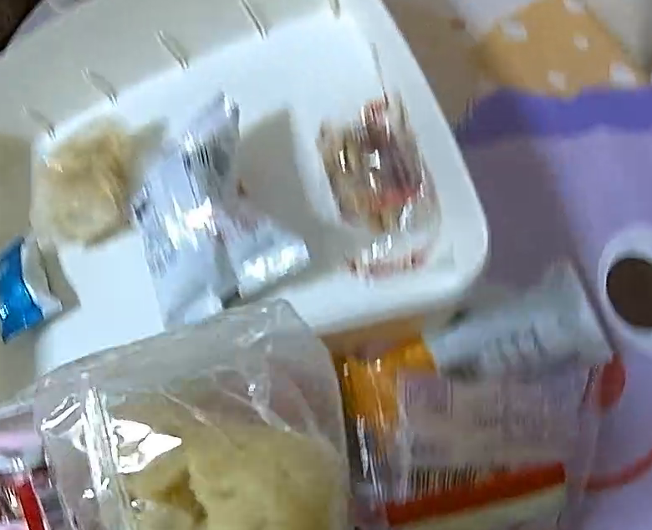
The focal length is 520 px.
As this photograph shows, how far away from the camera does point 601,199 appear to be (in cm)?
24.3

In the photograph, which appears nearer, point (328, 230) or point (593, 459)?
point (593, 459)

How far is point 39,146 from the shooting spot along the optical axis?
0.348 m

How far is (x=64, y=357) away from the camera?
0.920ft

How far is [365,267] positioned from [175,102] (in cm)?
17.5

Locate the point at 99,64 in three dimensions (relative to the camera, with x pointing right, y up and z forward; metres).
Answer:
(-0.143, 0.147, 0.312)

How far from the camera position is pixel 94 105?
34.2cm

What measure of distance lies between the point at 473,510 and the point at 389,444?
0.141 feet

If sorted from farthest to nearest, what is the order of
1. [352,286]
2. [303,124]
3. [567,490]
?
[303,124], [352,286], [567,490]

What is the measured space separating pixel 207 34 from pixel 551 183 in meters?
0.229

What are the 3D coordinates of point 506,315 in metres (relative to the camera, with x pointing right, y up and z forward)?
(0.080, -0.018, 0.218)

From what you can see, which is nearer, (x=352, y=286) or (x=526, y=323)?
(x=526, y=323)

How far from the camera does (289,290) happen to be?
0.258 meters

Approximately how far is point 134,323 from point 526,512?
0.225m

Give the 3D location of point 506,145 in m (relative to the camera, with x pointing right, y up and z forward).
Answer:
(0.099, 0.069, 0.263)

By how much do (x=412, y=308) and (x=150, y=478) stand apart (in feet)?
0.327

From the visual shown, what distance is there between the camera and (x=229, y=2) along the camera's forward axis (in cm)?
29.7

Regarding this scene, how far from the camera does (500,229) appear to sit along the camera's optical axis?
24.9cm

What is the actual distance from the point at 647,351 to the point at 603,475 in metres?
0.063

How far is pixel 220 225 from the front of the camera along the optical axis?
23.9cm

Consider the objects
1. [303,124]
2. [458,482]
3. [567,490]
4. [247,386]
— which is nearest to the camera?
[247,386]

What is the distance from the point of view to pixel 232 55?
32.5 centimetres

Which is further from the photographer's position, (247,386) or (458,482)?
(458,482)
